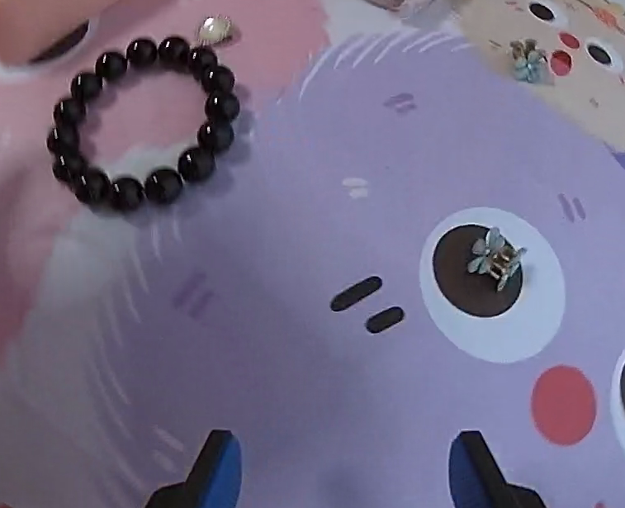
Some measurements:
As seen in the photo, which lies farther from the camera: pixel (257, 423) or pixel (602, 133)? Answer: My answer is pixel (602, 133).
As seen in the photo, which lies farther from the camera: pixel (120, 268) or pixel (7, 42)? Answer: My answer is pixel (7, 42).
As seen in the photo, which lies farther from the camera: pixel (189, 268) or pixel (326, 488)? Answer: My answer is pixel (189, 268).
